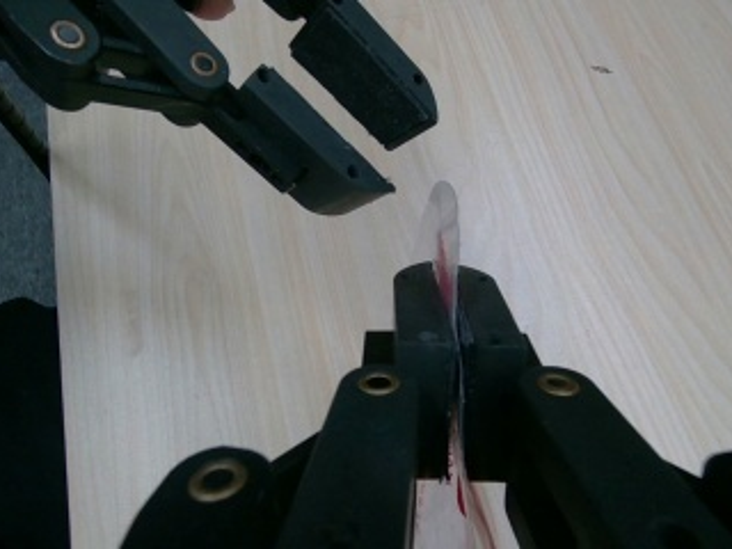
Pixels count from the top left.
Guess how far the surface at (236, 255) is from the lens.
~0.294 m.
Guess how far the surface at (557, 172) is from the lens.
~0.322 m.
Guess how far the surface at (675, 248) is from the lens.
~0.306 m.
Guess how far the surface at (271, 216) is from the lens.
~0.303 m.
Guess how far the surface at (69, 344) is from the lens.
~0.273 m.
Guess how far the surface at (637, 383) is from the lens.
~0.276 m.
